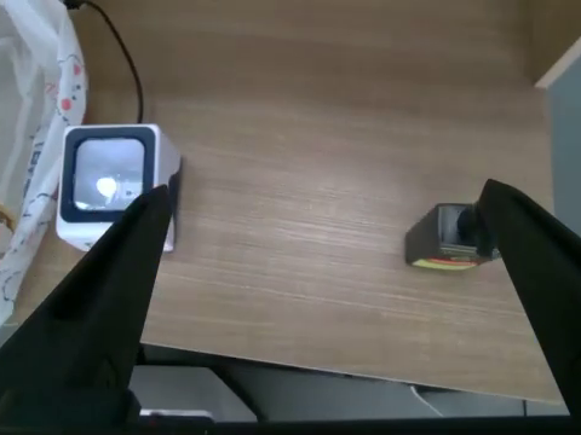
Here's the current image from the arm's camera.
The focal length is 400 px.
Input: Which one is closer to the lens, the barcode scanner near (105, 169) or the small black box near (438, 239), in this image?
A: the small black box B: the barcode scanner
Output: A: the small black box
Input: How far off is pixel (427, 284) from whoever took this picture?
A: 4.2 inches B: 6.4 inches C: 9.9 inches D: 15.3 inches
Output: D: 15.3 inches
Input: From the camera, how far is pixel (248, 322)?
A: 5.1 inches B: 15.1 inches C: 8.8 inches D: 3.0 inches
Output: B: 15.1 inches
